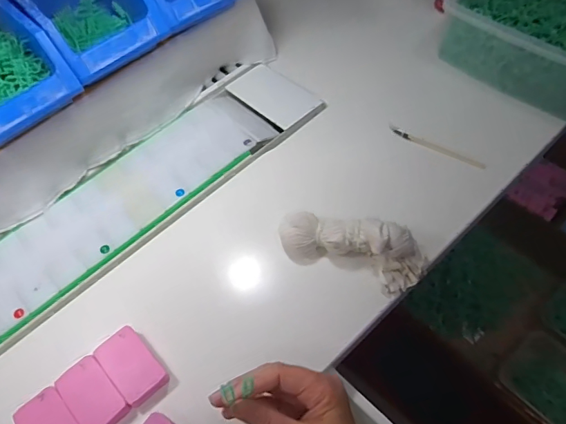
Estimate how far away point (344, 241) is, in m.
0.46
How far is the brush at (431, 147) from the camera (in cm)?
57.7
